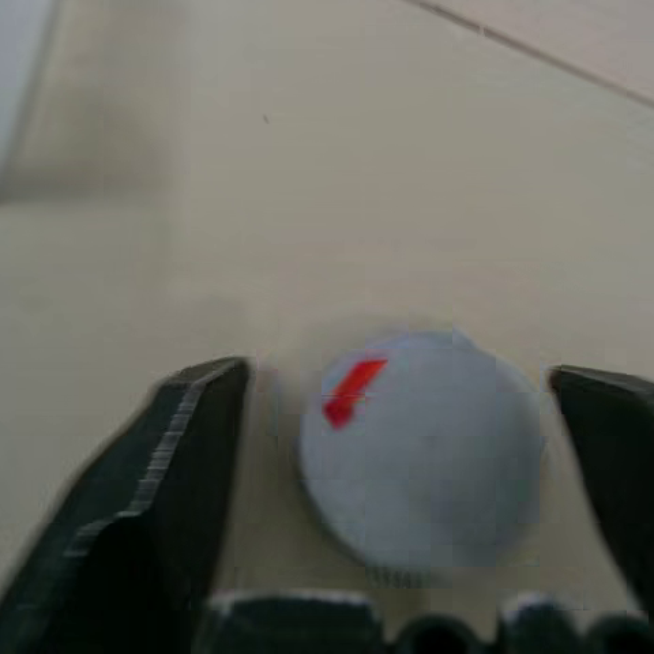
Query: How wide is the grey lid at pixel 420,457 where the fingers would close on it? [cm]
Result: 4.4 centimeters
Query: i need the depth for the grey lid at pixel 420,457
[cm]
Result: 9.4 centimeters
